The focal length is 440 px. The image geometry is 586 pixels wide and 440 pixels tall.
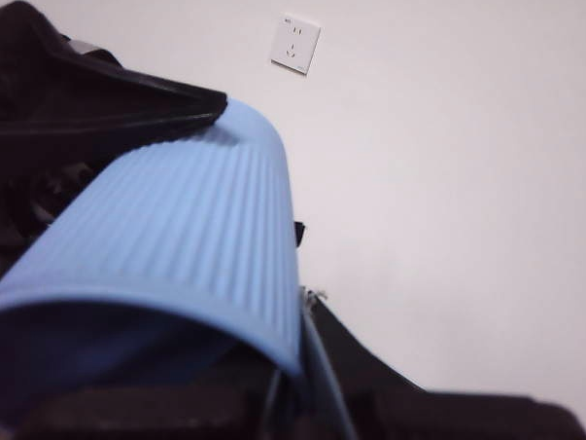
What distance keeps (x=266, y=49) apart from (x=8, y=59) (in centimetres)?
72.7

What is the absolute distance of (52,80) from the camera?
136 millimetres

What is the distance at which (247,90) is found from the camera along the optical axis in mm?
836

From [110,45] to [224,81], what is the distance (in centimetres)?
25.4

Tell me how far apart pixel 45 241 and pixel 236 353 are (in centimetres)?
4.9

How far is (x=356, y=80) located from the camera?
2.512ft

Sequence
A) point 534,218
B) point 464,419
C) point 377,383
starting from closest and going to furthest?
1. point 464,419
2. point 377,383
3. point 534,218

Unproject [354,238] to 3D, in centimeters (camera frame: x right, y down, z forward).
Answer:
(11.8, 3.5, 84.0)

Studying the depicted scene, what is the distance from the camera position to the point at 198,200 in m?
0.109

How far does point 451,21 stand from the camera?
2.294 ft

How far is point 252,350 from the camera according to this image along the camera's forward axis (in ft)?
0.307

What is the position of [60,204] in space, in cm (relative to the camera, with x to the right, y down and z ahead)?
(-7.9, -0.5, 15.2)

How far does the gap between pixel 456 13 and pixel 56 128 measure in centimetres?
72.7

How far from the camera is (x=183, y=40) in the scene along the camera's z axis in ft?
2.781

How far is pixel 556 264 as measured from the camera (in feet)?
2.391

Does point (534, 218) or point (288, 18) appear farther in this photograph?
point (288, 18)

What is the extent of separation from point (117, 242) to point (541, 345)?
2.798ft

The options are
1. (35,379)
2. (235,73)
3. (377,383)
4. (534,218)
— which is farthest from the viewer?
(235,73)

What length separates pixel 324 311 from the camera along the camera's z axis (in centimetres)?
11.8

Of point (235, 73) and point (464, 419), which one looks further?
point (235, 73)

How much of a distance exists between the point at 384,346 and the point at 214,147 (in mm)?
817

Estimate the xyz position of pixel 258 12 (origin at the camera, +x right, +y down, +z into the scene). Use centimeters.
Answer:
(-6.3, -37.3, 79.1)

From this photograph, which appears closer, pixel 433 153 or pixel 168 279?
pixel 168 279
